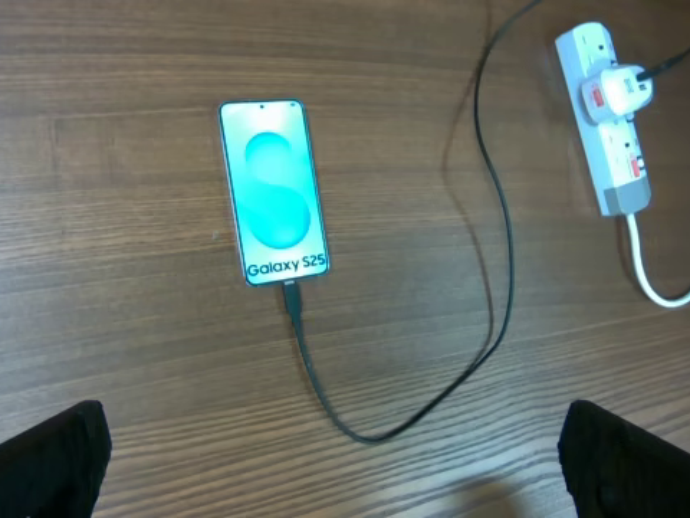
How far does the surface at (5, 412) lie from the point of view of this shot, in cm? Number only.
30.4
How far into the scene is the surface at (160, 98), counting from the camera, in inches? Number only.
13.9
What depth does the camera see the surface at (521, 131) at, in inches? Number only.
19.0
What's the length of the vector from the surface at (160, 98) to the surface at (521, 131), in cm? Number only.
34.9
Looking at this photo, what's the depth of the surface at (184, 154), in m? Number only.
0.358
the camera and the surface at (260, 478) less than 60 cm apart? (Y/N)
Y.
